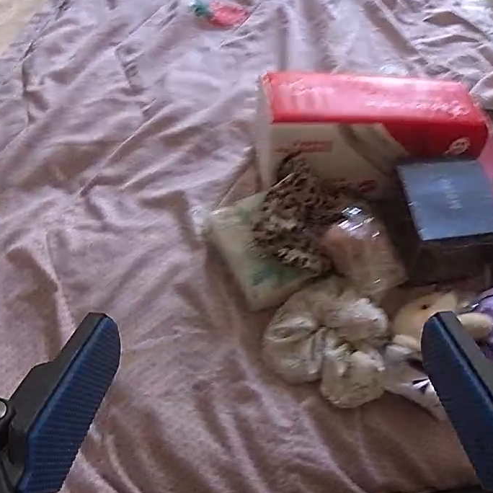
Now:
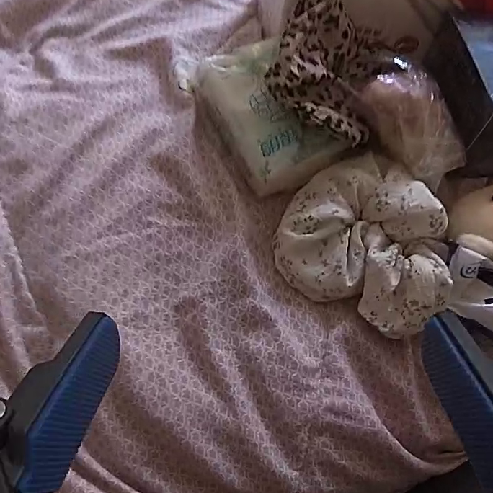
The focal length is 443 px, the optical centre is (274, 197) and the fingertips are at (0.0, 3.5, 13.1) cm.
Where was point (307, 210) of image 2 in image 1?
[283, 322]
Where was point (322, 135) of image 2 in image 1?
[294, 269]
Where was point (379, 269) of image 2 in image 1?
[331, 362]
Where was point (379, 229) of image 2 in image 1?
[334, 333]
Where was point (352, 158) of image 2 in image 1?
[318, 282]
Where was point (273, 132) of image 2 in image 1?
[259, 268]
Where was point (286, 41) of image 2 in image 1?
[265, 205]
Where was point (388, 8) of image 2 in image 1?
[349, 162]
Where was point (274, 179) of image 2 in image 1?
[261, 300]
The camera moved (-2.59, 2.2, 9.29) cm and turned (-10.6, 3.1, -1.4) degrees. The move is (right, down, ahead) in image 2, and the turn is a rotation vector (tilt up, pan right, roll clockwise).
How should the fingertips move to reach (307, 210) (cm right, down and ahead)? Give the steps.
Same point in image 1: (283, 322)
Lens distortion: small
Without the rotation = (283, 322) rotated by (10.6, -3.1, 1.4) degrees = (257, 237)
Shift in x = 257 - 307 = -50 px
Pixels from centre = 257 - 274 = -17 px
Depth = (focal length × move right - pixels from centre × move ahead) / shift = (443 × (-2.59) - (-17) × 9.29) / (-50) = (-1147.37 - (-157.93)) / (-50) = -989.44 / (-50) = 19.8 cm
Right of the camera = (x - centre x) × depth / focal length = (307 - 274) × 19.8 / 443 = 1.5 cm
Down from the camera = (y - centre y) × depth / focal length = (210 - 197) × 19.8 / 443 = 0.6 cm
From the fingertips = (right, down, depth) - fingertips = (1.5, 0.6, 19.8) - (0.0, 3.5, 13.1) = (1.5, -2.9, 6.7) cm
Between the fingers? no
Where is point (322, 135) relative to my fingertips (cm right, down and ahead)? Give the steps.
Same point in image 1: (294, 269)
Lens distortion: small
Without the rotation = (294, 269) rotated by (10.6, -3.1, 1.4) degrees = (269, 187)
Shift in x = 269 - 322 = -53 px
Pixels from centre = 269 - 274 = -5 px
Depth = (focal length × move right - pixels from centre × move ahead) / shift = (443 × (-2.59) - (-5) × 9.29) / (-53) = (-1147.37 - (-46.45)) / (-53) = -1100.92 / (-53) = 20.8 cm
Right of the camera = (x - centre x) × depth / focal length = (322 - 274) × 20.8 / 443 = 2.3 cm
Down from the camera = (y - centre y) × depth / focal length = (135 - 197) × 20.8 / 443 = -2.9 cm
From the fingertips = (right, down, depth) - fingertips = (2.3, -2.9, 20.8) - (0.0, 3.5, 13.1) = (2.3, -6.4, 7.7) cm
Between the fingers? no
